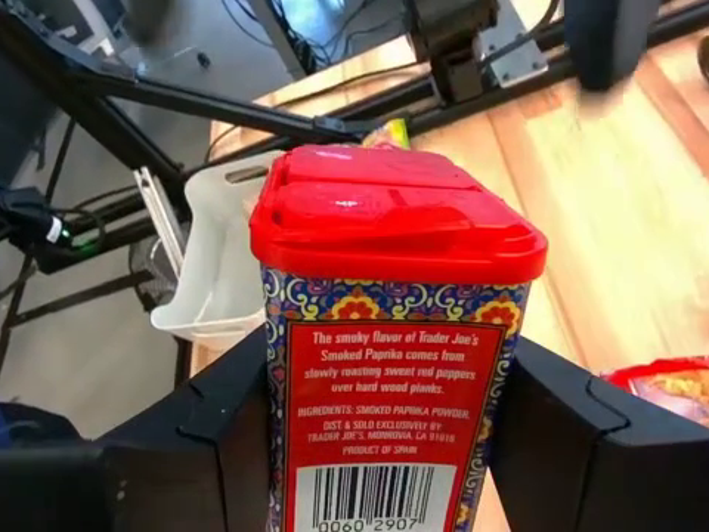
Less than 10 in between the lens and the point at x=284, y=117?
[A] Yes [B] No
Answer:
[B]
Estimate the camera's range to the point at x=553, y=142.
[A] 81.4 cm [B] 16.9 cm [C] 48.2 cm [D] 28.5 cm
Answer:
[C]
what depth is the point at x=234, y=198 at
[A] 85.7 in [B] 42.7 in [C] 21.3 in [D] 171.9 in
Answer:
[C]
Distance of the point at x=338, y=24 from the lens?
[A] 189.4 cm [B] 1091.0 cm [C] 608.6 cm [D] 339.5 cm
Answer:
[A]
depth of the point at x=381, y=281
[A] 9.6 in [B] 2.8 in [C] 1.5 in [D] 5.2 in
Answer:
[B]
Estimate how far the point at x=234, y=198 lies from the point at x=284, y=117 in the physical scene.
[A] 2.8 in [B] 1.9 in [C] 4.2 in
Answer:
[C]
